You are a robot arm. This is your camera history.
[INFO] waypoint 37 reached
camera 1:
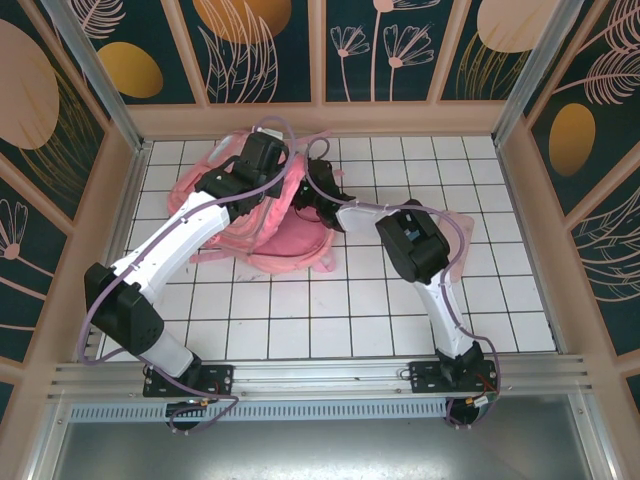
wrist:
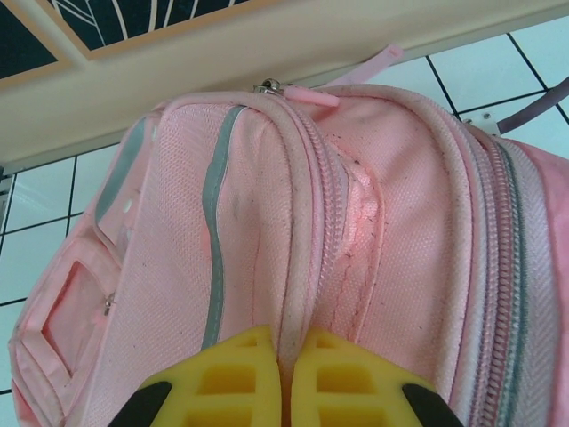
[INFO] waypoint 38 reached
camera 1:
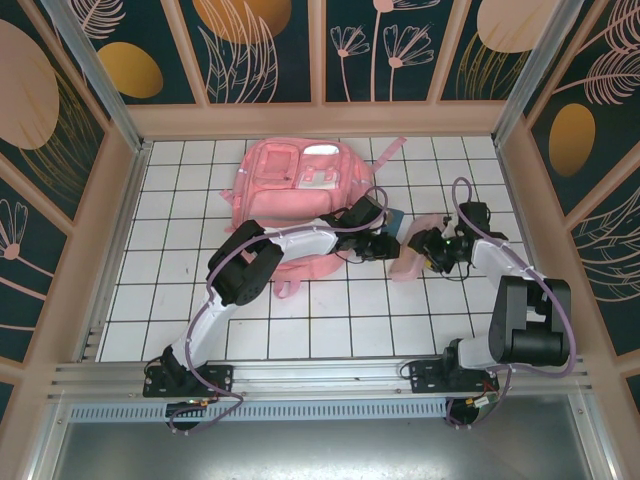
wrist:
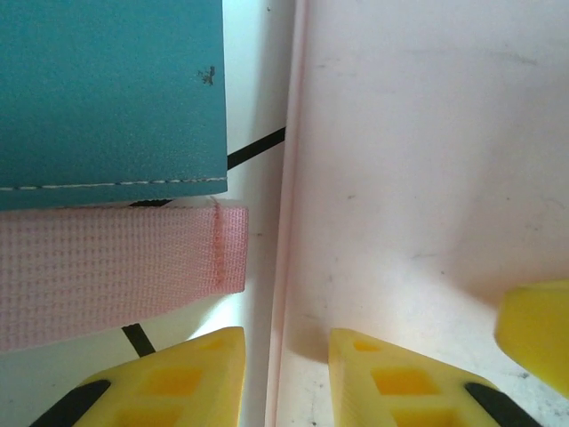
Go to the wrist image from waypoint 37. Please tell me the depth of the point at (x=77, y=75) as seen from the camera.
0.433 m
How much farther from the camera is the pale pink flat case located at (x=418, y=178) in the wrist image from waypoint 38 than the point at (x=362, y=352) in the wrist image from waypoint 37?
0.042 m
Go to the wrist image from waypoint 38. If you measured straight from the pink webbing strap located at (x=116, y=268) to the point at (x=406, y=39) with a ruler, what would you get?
0.109 m
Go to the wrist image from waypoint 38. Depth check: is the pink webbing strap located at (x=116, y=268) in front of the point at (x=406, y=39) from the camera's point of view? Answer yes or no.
yes
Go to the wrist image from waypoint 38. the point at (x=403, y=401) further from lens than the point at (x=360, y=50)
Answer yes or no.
no
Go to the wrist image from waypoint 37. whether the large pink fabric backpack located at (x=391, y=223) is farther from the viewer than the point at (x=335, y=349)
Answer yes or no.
yes
